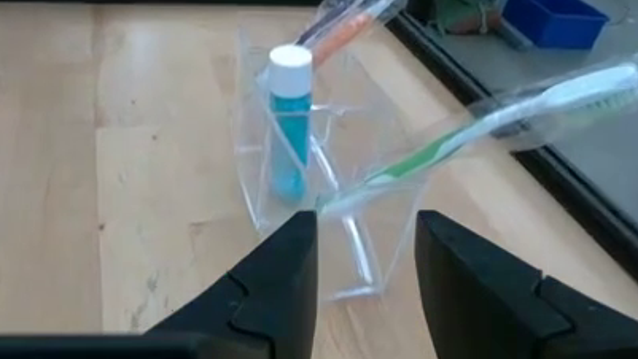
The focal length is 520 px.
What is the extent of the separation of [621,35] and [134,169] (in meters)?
3.515

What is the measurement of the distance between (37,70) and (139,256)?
0.206m

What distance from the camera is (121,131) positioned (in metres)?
0.345

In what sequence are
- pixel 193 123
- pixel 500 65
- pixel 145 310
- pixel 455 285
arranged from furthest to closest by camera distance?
pixel 500 65 → pixel 193 123 → pixel 145 310 → pixel 455 285

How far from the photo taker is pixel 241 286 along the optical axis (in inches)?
2.82

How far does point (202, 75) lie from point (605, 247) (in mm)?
319

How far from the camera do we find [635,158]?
208.8 centimetres

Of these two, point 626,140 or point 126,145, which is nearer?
point 126,145

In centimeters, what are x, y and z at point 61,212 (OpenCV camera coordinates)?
(-14.2, 1.8, 28.3)

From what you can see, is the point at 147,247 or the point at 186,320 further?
the point at 147,247

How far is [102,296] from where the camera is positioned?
9.78 inches

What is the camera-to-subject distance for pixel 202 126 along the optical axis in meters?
0.364

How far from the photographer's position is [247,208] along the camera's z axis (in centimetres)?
30.9

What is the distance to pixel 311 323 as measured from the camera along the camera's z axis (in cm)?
9.2

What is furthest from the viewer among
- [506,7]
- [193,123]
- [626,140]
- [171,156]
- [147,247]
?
[506,7]

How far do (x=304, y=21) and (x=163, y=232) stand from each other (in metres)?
0.326

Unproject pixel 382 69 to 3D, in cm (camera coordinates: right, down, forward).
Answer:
(6.0, -10.5, 48.2)

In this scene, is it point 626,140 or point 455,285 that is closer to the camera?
point 455,285

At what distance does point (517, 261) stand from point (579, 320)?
0.72 inches

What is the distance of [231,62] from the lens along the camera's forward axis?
0.441 meters

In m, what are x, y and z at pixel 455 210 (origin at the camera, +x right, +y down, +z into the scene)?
(0.090, 0.020, 0.341)

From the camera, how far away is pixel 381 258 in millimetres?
297

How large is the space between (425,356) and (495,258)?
18.9 centimetres
